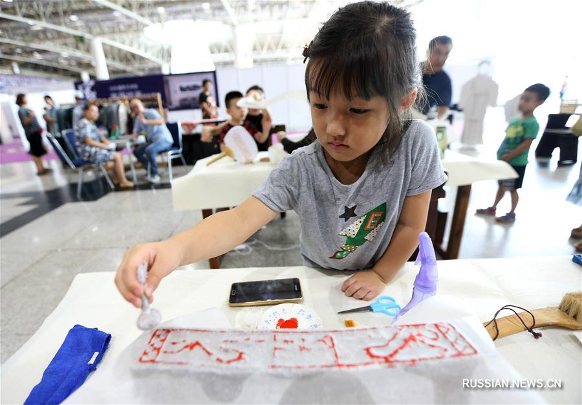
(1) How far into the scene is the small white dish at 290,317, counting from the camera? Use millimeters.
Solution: 658 mm.
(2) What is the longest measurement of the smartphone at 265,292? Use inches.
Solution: Roughly 6.0 in at its longest.
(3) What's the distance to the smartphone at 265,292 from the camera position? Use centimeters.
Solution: About 74.4 cm from the camera.
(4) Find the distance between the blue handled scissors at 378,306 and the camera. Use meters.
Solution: It's 0.686 m away.
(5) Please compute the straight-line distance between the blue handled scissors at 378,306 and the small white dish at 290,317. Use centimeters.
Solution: About 18.0 cm, straight-line.
